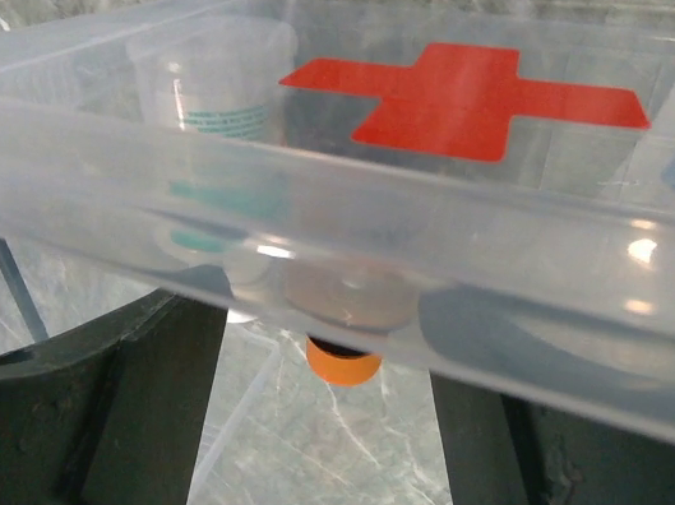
how far is the orange cap near (338, 370) away from the gripper tips
Options: 0.9 cm | 0.5 cm | 1.6 cm | 2.8 cm
Answer: 2.8 cm
